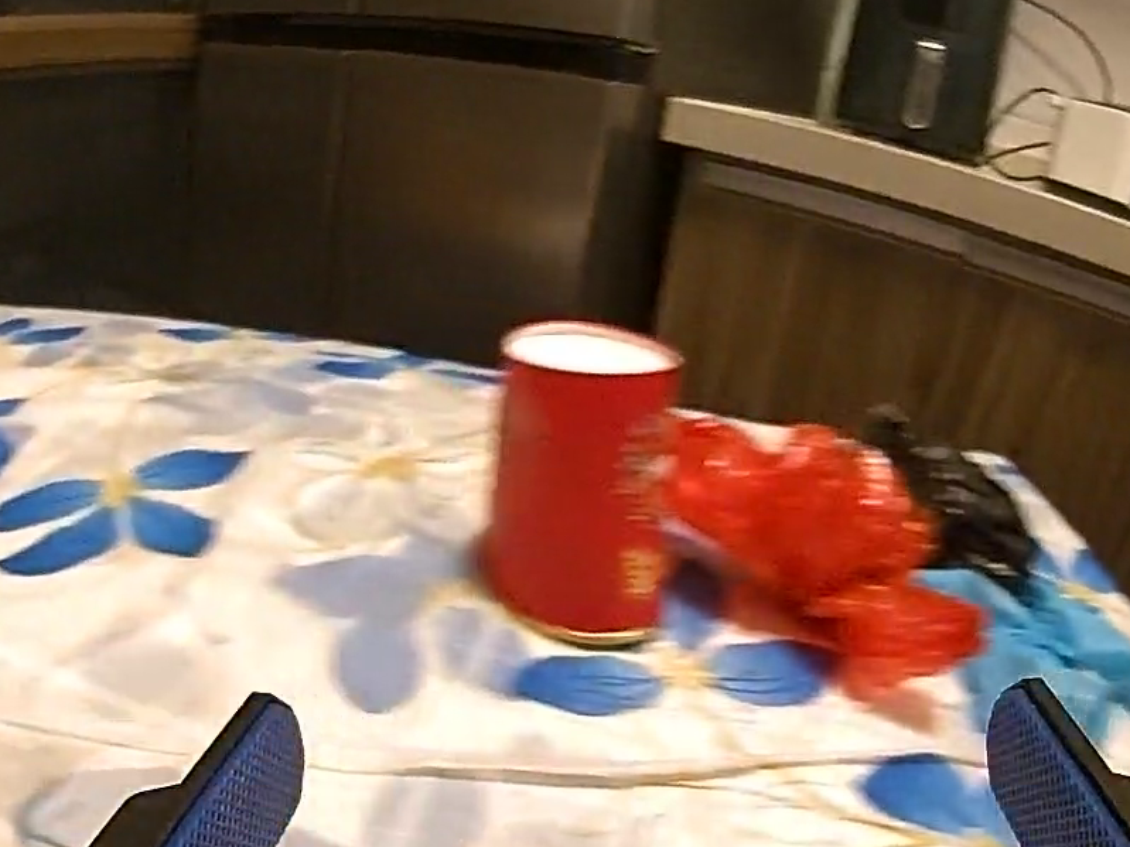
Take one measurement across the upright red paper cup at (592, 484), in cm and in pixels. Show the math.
Physical size ≈ 5.1 cm
Opposite edges: (493, 473), (659, 492)
Size in the image = √((659 − 493)² + (492 − 473)²) = 167 px
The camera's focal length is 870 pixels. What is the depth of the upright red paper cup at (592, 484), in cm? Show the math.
Distance from the camera = focal length × physical size ÷ size in the image = 870 × 5.1 ÷ 167 = 26.6 cm
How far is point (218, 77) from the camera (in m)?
1.010
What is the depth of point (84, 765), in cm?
17.3
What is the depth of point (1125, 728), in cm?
28.5
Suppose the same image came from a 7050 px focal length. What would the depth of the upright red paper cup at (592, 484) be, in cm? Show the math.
Distance from the camera = focal length × physical size ÷ size in the image = 7050 × 5.1 ÷ 167 = 215.3 cm
